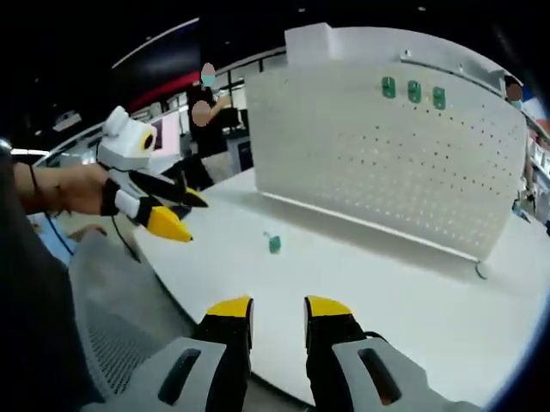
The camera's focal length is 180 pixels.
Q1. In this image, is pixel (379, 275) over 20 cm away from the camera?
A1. yep

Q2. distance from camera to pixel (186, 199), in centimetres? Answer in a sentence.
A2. The distance between the lens and pixel (186, 199) is 26.5 cm.

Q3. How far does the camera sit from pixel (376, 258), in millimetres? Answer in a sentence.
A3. In camera coordinates, pixel (376, 258) has a depth of 312 mm.

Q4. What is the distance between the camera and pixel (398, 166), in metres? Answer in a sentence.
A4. From where the picture was taken, pixel (398, 166) is about 0.298 m away.

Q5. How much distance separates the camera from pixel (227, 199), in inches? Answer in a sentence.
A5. From the viewpoint of this photo, pixel (227, 199) is 22.7 in away.

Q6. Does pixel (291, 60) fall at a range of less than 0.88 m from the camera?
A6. nope

